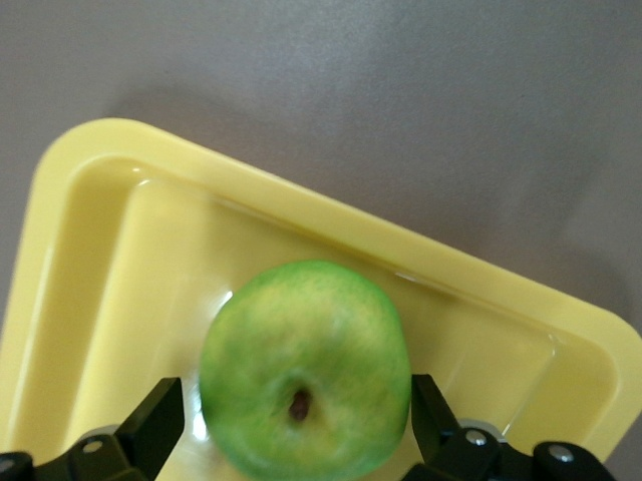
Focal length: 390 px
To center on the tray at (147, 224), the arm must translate left.
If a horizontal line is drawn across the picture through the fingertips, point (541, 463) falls below it.
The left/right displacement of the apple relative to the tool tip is 0.4 centimeters right.
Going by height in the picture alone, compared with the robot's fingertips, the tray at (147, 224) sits higher.
